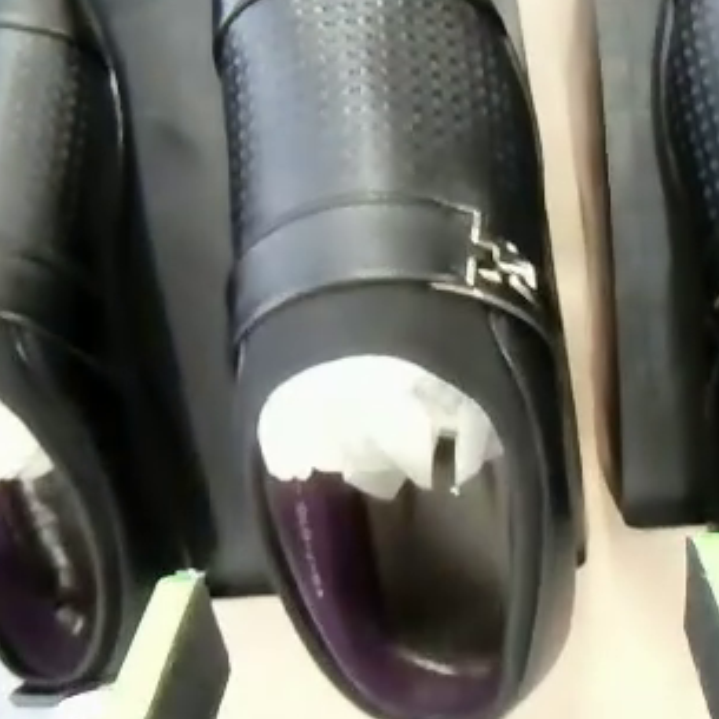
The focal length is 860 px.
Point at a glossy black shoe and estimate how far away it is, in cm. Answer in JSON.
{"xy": [380, 128], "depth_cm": 19.6}
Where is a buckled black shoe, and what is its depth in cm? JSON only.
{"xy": [3, 399], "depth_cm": 20.0}
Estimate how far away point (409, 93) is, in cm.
20.0
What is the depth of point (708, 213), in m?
0.229
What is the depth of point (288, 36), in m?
0.203
